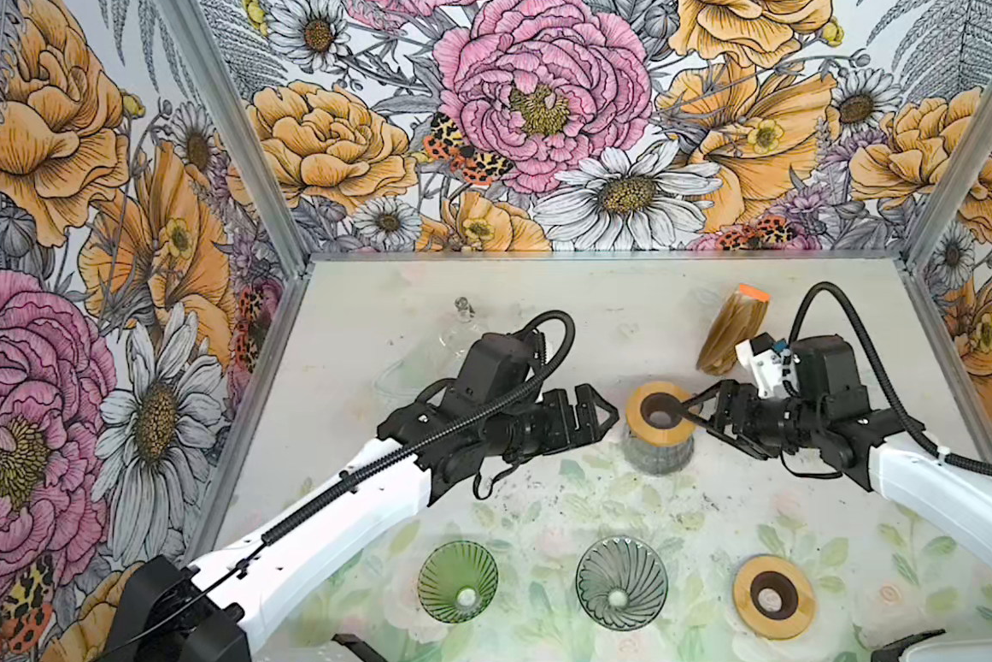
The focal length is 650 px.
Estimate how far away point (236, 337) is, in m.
1.077
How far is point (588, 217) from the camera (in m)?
1.223
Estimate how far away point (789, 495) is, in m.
0.932
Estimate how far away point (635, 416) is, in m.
0.898
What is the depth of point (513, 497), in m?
0.935
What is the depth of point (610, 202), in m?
1.203
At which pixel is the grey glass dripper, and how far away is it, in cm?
(622, 583), 83.0 cm
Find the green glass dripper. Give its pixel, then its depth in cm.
(459, 580), 81.8 cm
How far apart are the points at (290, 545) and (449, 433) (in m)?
0.140
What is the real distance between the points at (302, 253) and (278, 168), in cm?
18.9
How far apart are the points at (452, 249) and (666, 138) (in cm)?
47.2
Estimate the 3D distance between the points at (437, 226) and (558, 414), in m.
0.646
